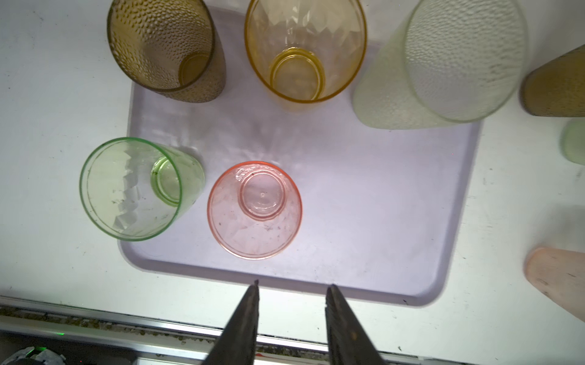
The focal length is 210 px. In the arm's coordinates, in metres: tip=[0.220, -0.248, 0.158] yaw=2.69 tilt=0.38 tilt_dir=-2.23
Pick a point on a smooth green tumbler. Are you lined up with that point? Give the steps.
Smooth green tumbler: pixel (141, 180)
Going straight down, the gripper lands at: (279, 216)
Error right in the image ≈ -0.142 m
Error up in the image ≈ 0.038 m
Image right, in the arm's axes = (cos(yaw), sin(yaw)) = (cos(2.69), sin(2.69)) = (-0.900, 0.436)
Image up, in the arm's axes = (-sin(yaw), cos(yaw)) = (-0.436, -0.900)
Move = error right × image right + error up × image up = -0.142 × (-0.900, 0.436) + 0.038 × (-0.436, -0.900) = (0.111, -0.096) m
New position = tip + move = (0.220, -0.248) + (0.111, -0.096) = (0.331, -0.344) m
Length of the move = √(0.111² + (-0.096)²) = 0.147 m
Lined up (within 0.02 m)? 0.147 ≥ 0.02, so no
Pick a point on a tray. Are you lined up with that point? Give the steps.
Tray: pixel (382, 183)
Going straight down, the gripper lands at: (279, 216)
Error right in the image ≈ 0.122 m
Error up in the image ≈ 0.031 m
Image right, in the arm's axes = (cos(yaw), sin(yaw)) = (cos(2.69), sin(2.69)) = (-0.900, 0.436)
Image up, in the arm's axes = (-sin(yaw), cos(yaw)) = (-0.436, -0.900)
Move = error right × image right + error up × image up = 0.122 × (-0.900, 0.436) + 0.031 × (-0.436, -0.900) = (-0.123, 0.025) m
New position = tip + move = (0.220, -0.248) + (-0.123, 0.025) = (0.097, -0.223) m
Length of the move = √((-0.123)² + 0.025²) = 0.126 m
Lined up (within 0.02 m)? 0.126 ≥ 0.02, so no
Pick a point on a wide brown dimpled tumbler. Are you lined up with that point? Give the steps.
Wide brown dimpled tumbler: pixel (163, 38)
Going straight down, the gripper lands at: (279, 216)
Error right in the image ≈ -0.104 m
Error up in the image ≈ 0.159 m
Image right, in the arm's axes = (cos(yaw), sin(yaw)) = (cos(2.69), sin(2.69)) = (-0.900, 0.436)
Image up, in the arm's axes = (-sin(yaw), cos(yaw)) = (-0.436, -0.900)
Move = error right × image right + error up × image up = -0.104 × (-0.900, 0.436) + 0.159 × (-0.436, -0.900) = (0.024, -0.188) m
New position = tip + move = (0.220, -0.248) + (0.024, -0.188) = (0.244, -0.436) m
Length of the move = √(0.024² + (-0.188)²) = 0.190 m
Lined up (within 0.02 m)? 0.190 ≥ 0.02, so no
